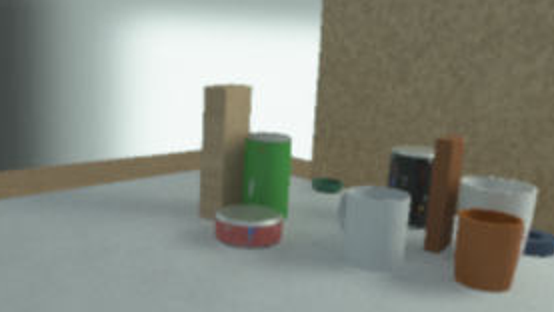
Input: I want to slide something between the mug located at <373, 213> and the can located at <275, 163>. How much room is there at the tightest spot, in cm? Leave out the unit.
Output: 10
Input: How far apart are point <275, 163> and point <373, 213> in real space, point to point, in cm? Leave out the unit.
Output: 19
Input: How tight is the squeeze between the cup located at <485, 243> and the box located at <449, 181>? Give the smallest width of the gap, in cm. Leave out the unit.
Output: 5
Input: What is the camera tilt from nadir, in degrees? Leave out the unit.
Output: 80
